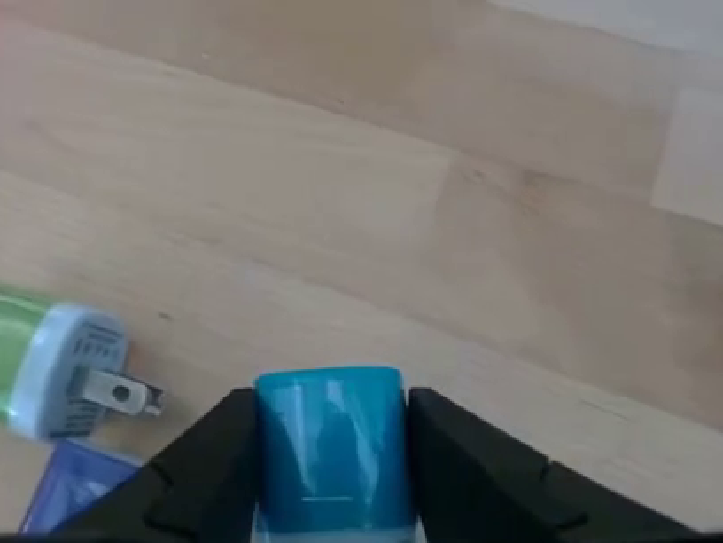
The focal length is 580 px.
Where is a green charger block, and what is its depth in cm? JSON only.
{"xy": [16, 354], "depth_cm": 11.1}
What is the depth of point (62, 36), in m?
0.171
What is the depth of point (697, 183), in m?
0.138
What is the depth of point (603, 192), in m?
0.140
